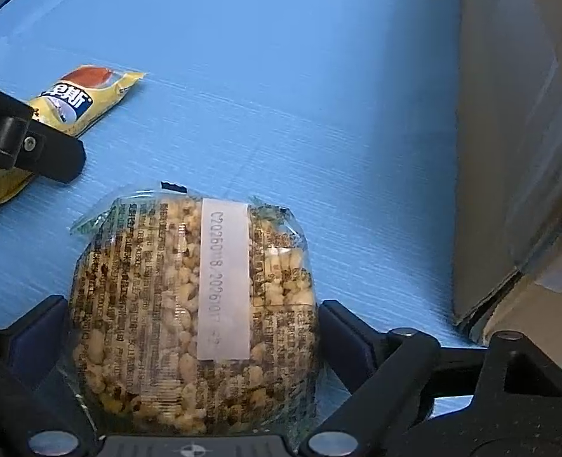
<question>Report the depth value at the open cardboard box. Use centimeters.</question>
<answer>13.0</answer>
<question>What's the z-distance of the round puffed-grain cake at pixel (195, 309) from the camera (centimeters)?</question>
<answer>11.9</answer>
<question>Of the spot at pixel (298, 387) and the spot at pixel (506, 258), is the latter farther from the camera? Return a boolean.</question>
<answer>true</answer>
